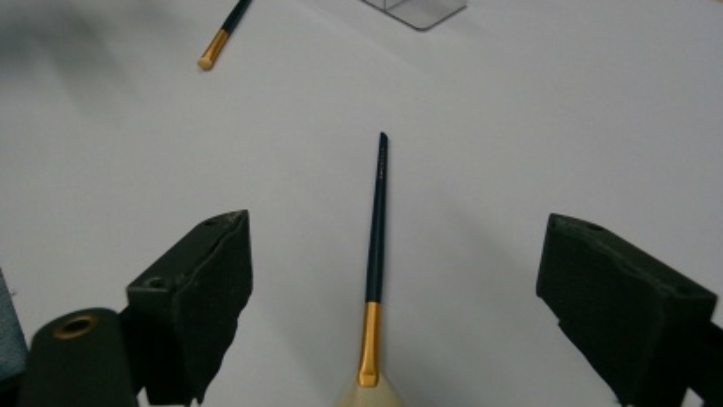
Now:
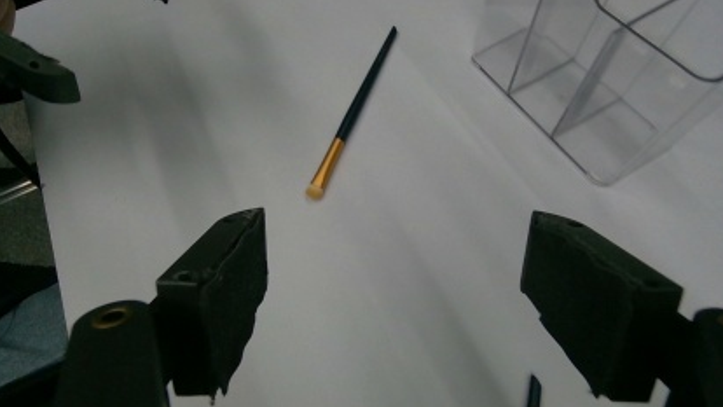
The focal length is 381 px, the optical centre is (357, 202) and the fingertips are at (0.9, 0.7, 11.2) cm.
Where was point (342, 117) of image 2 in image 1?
[227, 15]
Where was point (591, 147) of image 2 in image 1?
[411, 8]
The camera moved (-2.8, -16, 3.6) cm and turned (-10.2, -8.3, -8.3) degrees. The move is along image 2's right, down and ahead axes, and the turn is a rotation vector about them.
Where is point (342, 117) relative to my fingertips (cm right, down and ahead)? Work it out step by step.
Same point in image 1: (227, 15)
Lens distortion: small
With the camera's turn undone = (227, 15) rotated by (10.2, 8.3, 8.3) degrees = (310, -84)
Shift in y = -84 − 117 = -201 px
Pixels from centre = -84 − 202 = -286 px
Depth = (focal length × move down − pixels from centre × move ahead) ÷ shift = (381 × (-16) − (-286) × 3.6) ÷ (-201) = (-6096 − (-1029.6)) ÷ (-201) = -5066.4 ÷ (-201) = 25.2 cm
Right of the camera = (x − centre x) × depth ÷ focal length = (342 − 357) × 25.2 ÷ 381 = -1.0 cm
Down from the camera = (y − centre y) × depth ÷ focal length = (117 − 202) × 25.2 ÷ 381 = -5.6 cm
From the fingertips = (right, down, depth) − fingertips = (-1.0, -5.6, 25.2) − (0.9, 0.7, 11.2) = (-1.9, -6.3, 14.0) cm
Is that point where the fingertips would close? no
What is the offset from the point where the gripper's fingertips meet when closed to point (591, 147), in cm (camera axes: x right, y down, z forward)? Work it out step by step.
Same point in image 1: (411, 8)
Lens distortion: small
With the camera's turn undone = (411, 8) rotated by (10.2, 8.3, 8.3) degrees = (517, -81)
Shift in y = -81 − 147 = -228 px
Pixels from centre = -81 − 202 = -283 px
Depth = (focal length × move down − pixels from centre × move ahead) ÷ shift = (381 × (-16) − (-283) × 3.6) ÷ (-228) = (-6096 − (-1018.8)) ÷ (-228) = -5077.2 ÷ (-228) = 22.3 cm
Right of the camera = (x − centre x) × depth ÷ focal length = (591 − 357) × 22.3 ÷ 381 = 13.7 cm
Down from the camera = (y − centre y) × depth ÷ focal length = (147 − 202) × 22.3 ÷ 381 = -3.2 cm
From the fingertips = (right, down, depth) − fingertips = (13.7, -3.2, 22.3) − (0.9, 0.7, 11.2) = (12.8, -3.9, 11.1) cm
Is that point where the fingertips would close? no
